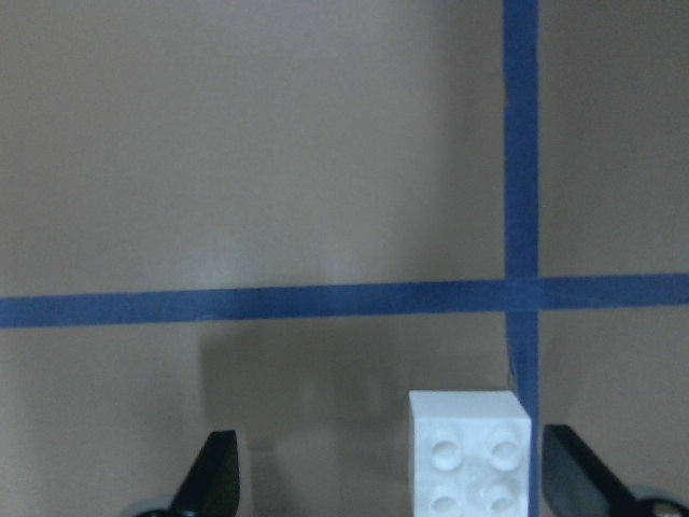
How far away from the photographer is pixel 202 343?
0.523ft

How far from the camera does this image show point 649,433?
6.26 inches

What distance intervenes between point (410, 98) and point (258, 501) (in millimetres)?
138

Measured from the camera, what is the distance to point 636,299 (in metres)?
0.154

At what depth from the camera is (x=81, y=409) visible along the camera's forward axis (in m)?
0.163

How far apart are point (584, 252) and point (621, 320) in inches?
0.97

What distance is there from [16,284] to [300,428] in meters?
0.102

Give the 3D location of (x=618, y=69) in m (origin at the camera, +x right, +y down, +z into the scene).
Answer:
(0.079, -0.056, 0.145)

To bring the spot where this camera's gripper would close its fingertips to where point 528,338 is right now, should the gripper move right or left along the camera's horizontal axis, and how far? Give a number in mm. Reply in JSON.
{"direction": "right", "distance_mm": 44}

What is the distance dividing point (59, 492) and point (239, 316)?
0.288 feet

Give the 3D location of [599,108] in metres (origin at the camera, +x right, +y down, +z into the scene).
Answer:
(0.074, -0.045, 0.146)

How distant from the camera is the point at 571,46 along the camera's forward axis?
0.145m

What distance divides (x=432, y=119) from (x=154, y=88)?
0.084 m

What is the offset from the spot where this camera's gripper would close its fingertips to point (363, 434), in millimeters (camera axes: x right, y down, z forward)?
(-7, -1, 1)

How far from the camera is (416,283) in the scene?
0.508 ft

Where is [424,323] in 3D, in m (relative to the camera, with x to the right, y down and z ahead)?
(0.024, 0.020, 0.156)

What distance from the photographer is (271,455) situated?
0.536 feet

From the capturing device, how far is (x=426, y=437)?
0.455 ft

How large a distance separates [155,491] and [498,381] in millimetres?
119

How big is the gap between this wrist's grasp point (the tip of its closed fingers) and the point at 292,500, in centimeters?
3.8

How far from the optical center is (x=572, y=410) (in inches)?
6.25

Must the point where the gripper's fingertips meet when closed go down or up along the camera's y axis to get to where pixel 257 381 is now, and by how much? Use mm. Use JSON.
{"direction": "up", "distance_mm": 18}
